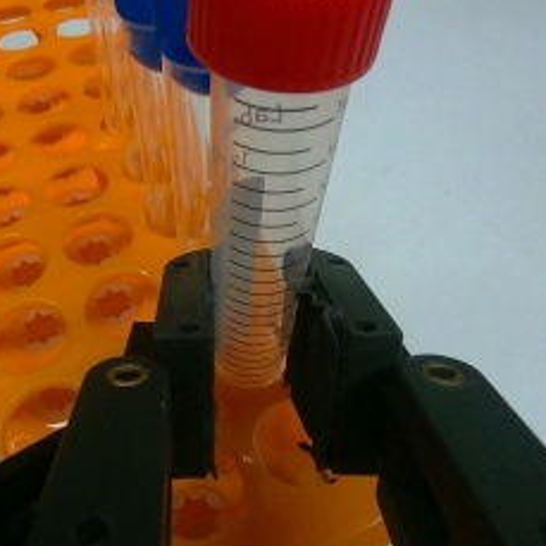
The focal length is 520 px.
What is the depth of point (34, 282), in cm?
12.7
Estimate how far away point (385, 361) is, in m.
0.075
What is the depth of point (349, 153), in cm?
22.8
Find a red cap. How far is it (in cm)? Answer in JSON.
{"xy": [287, 41], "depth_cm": 4.8}
